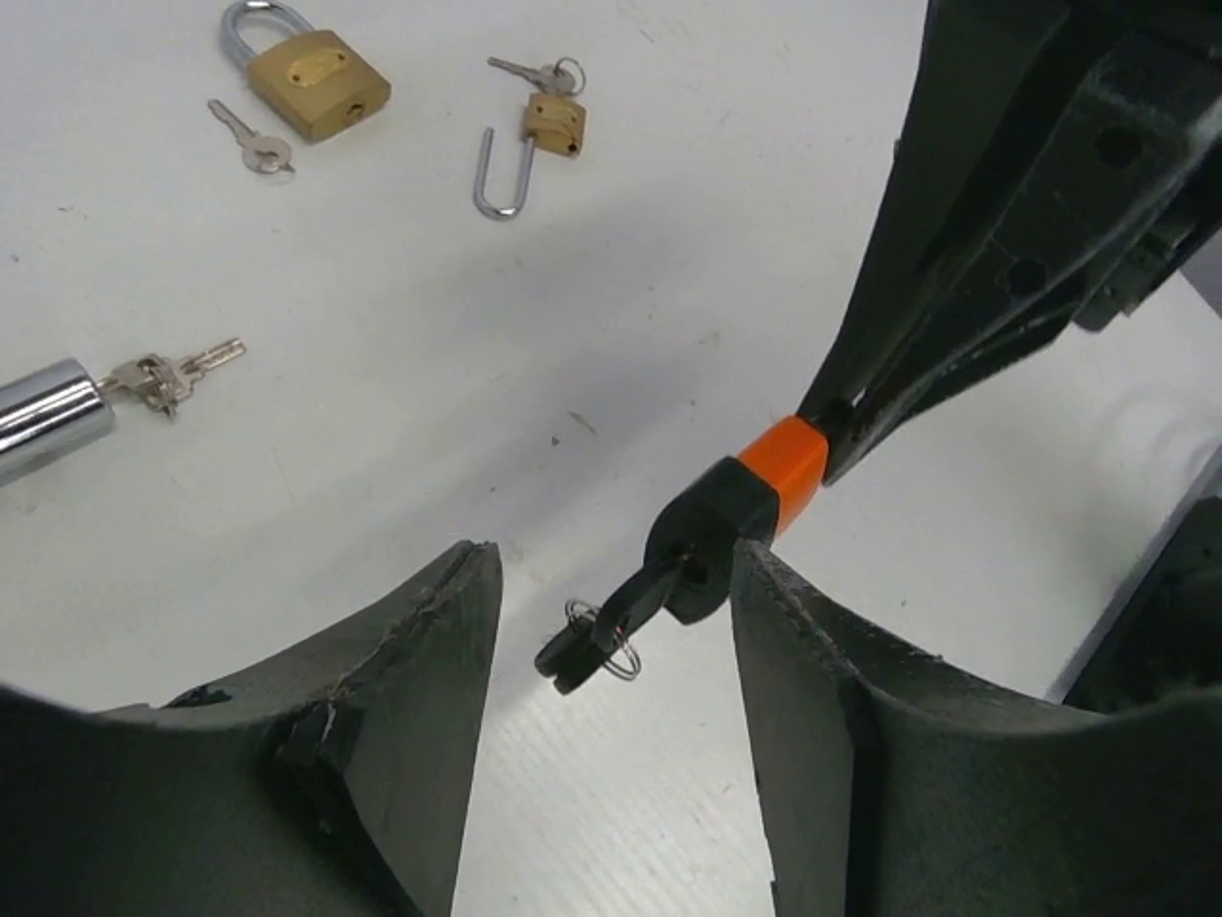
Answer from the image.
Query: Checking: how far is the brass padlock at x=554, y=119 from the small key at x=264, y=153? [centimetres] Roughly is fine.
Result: 14cm
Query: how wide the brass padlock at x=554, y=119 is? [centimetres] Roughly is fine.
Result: 3cm
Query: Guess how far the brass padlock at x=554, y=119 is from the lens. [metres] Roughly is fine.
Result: 0.37m
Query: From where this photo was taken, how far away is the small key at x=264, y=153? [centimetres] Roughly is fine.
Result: 32cm
